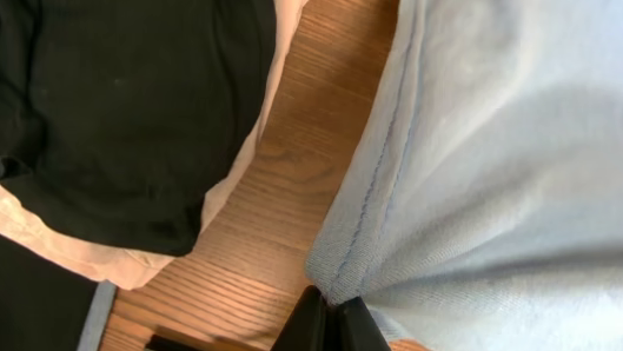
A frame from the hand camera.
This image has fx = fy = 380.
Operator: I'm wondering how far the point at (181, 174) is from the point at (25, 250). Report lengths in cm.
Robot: 15.9 cm
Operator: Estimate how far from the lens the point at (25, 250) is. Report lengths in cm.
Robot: 32.9 cm
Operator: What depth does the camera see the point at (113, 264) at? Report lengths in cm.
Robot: 31.6 cm
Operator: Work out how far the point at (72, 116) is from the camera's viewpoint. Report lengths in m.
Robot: 0.288 m
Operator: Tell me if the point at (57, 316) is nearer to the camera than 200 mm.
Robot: Nope
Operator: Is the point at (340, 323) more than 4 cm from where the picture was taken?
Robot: Yep
